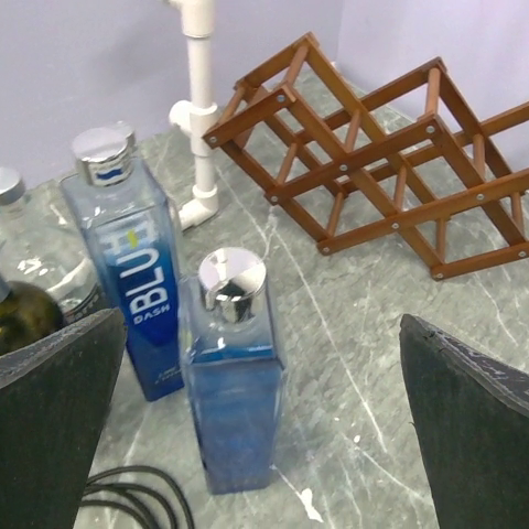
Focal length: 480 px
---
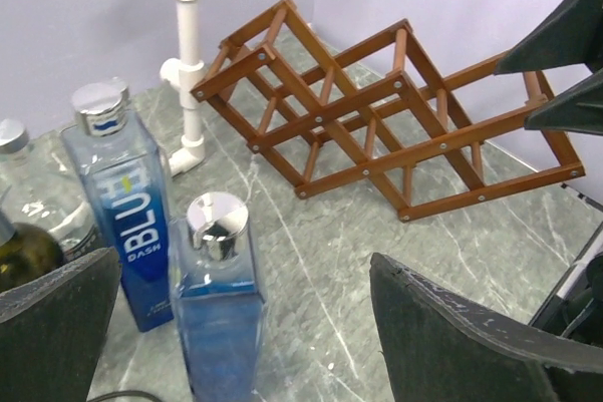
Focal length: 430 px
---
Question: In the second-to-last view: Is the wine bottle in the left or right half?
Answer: left

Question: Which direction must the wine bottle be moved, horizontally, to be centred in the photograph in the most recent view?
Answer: right

